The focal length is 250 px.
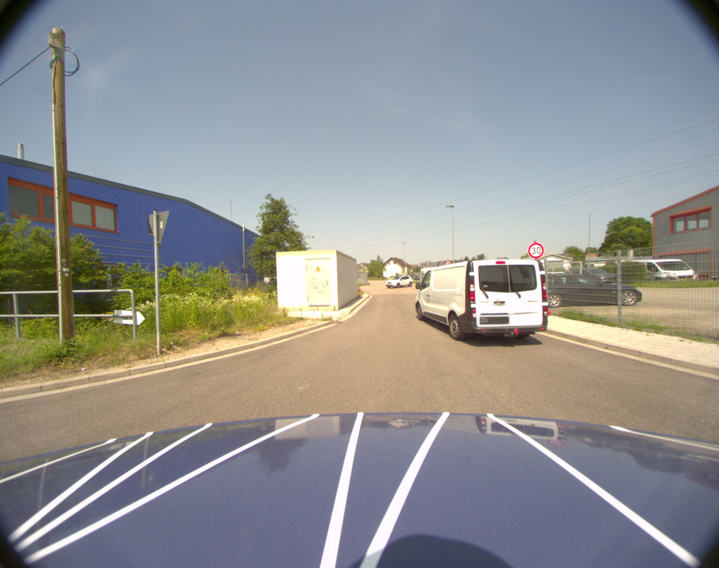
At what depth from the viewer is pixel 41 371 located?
4602mm

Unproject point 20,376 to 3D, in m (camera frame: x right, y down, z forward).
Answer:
(-6.00, 1.57, 4.46)

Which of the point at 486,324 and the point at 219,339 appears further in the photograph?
the point at 219,339

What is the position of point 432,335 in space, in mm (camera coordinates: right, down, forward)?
(2110, 1439, 7444)

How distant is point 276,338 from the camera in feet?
24.6

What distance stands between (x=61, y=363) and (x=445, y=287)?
8.33m

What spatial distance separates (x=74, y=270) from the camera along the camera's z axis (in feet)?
34.4

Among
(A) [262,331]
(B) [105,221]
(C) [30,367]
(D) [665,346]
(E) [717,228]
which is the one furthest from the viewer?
(E) [717,228]

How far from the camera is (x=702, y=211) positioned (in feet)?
64.7

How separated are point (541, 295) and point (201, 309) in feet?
30.4

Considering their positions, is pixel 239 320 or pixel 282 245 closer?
pixel 239 320

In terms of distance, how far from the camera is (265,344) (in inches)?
268

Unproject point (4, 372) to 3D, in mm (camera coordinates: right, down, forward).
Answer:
(-6266, 1496, 4435)

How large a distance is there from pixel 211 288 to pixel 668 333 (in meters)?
17.0

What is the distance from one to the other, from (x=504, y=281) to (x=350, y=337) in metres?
4.69

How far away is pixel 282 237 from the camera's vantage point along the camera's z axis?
76.0ft

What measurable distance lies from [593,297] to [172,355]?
1132cm

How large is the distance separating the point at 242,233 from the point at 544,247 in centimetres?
2534

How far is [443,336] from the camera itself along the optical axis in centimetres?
738

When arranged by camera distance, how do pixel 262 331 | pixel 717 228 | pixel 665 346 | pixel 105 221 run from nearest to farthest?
1. pixel 665 346
2. pixel 262 331
3. pixel 105 221
4. pixel 717 228

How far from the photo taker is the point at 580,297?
7822 millimetres

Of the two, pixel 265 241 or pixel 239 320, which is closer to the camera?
pixel 239 320

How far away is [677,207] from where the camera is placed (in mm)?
21492
